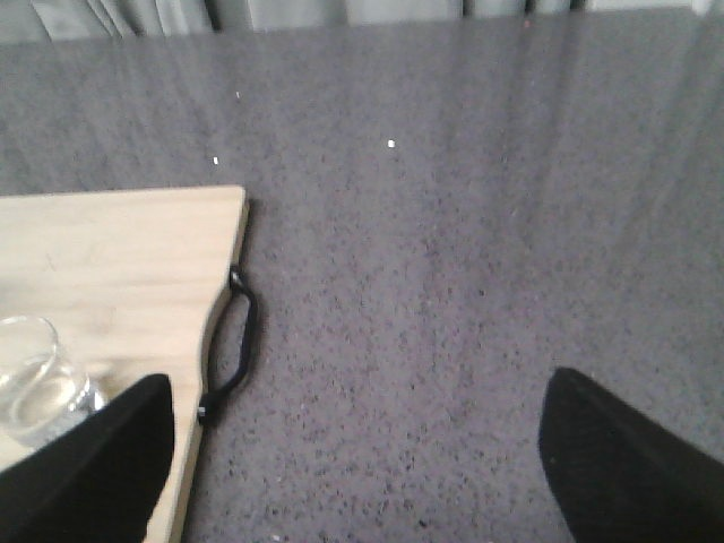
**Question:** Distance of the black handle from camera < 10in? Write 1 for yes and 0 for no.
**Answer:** 0

